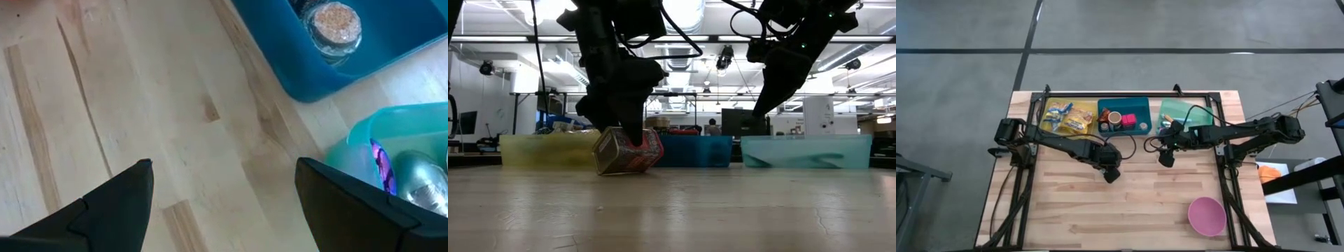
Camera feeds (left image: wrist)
Of the blue bin @ [387, 17] and the bare wooden desk @ [51, 127], which one is farther from the camera? Answer: The blue bin.
Please tell me the depth of pixel [303, 127] as seen from the camera. Round it. Don't use digits. Answer: Twenty-three centimetres.
For this image, determine the depth of pixel [349, 186]. Round it. Don't use digits. Answer: Eight centimetres.
